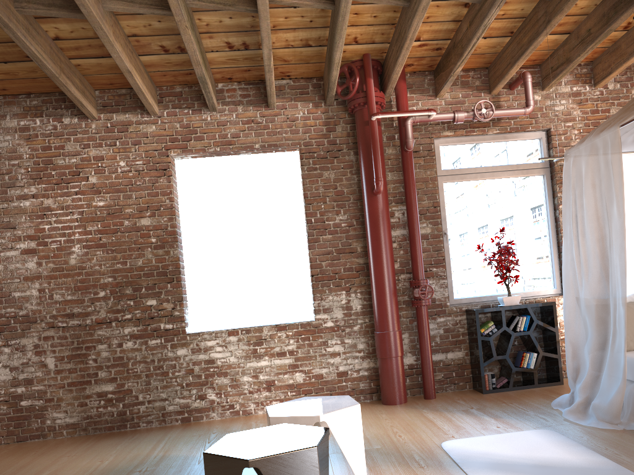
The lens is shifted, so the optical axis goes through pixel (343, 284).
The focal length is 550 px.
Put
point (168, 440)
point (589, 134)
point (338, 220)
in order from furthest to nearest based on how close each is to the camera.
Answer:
point (338, 220) → point (168, 440) → point (589, 134)

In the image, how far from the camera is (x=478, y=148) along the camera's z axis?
588 centimetres

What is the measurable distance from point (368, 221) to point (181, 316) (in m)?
2.08

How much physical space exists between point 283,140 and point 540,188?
2.81 m

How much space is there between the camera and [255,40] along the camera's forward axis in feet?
15.6

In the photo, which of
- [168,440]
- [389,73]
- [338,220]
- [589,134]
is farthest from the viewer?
[338,220]

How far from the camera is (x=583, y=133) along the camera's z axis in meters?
5.90

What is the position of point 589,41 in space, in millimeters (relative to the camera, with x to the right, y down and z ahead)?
(2205, -2205, 4938)

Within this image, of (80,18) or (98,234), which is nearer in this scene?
(80,18)

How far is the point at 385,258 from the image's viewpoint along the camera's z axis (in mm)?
5346

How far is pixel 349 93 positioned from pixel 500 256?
7.24 ft

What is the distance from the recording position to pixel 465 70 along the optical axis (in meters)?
5.79

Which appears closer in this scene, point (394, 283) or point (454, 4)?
point (454, 4)

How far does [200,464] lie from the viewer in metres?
3.98

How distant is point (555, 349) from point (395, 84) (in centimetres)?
313

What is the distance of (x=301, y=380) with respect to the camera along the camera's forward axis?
18.2 feet

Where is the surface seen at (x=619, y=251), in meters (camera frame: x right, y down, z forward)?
(1.92, -0.23, 3.80)

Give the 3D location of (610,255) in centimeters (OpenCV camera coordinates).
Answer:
(194, -22, 398)

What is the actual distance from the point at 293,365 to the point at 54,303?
94.8 inches

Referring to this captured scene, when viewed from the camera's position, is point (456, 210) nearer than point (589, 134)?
No

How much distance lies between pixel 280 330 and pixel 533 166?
3.23m

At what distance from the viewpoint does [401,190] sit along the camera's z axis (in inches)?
224

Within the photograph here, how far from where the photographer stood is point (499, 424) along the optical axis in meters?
4.27
